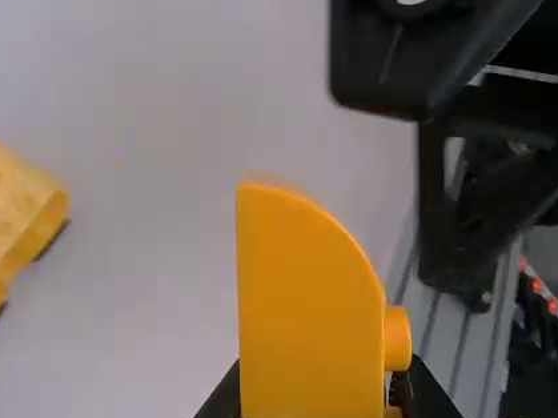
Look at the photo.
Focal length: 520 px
Looking at the block near (309, 337) and the point at (480, 405), the camera sits closer to the block near (309, 337).
The point at (516, 108) lies at roughly 163 millimeters from the camera.
The estimated depth of the point at (85, 272) from the camera is 286 millimeters.
Relative to the camera, the point at (253, 139) sits at a depth of 379 millimeters.
The point at (468, 386) is at a depth of 425 millimeters.
The distance between the camera and the point at (157, 43) comes out to 348 millimeters.
